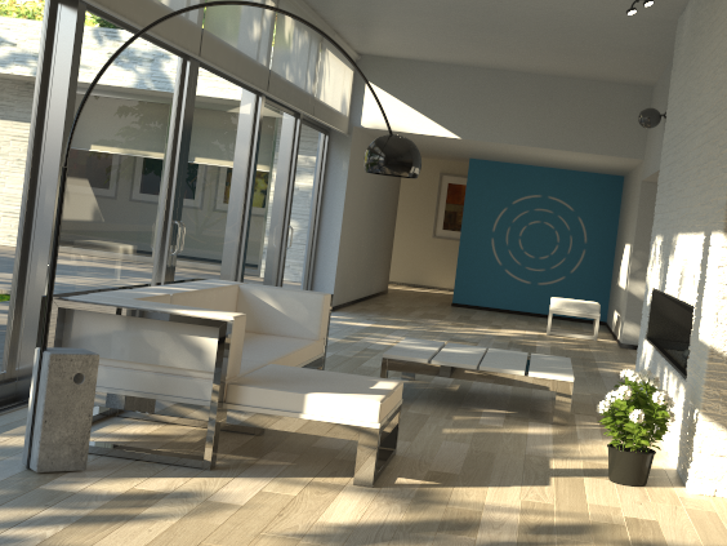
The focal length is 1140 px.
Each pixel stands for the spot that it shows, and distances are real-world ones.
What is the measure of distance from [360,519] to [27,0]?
306cm

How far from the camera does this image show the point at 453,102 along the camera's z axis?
13311 millimetres

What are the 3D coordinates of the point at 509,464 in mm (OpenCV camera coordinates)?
(741, 965, 5771)

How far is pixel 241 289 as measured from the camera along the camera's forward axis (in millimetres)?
7082

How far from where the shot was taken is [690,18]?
26.5 feet

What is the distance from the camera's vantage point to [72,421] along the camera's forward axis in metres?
4.71

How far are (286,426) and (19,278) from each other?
1.85 meters

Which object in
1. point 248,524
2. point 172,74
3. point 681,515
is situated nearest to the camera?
point 248,524

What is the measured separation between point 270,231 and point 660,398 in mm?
6211

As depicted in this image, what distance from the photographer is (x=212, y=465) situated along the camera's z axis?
197 inches

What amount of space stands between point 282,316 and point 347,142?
6.74 meters

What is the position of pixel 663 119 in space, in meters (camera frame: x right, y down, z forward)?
(2.98, -1.53, 11.12)

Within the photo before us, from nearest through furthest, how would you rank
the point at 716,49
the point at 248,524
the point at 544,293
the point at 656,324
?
the point at 248,524
the point at 716,49
the point at 656,324
the point at 544,293

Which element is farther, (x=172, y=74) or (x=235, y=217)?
(x=235, y=217)

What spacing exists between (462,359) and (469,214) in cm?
945

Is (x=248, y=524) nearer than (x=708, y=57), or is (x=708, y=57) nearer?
(x=248, y=524)

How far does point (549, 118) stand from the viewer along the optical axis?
43.1ft

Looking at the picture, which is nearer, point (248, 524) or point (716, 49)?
point (248, 524)

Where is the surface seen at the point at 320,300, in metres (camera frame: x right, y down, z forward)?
(-0.26, 0.16, 7.01)

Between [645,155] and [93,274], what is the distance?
7909mm

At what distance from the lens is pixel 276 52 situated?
9.83 meters

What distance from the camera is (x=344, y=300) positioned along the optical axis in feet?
47.4

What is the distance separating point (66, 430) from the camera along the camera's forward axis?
4.70 meters
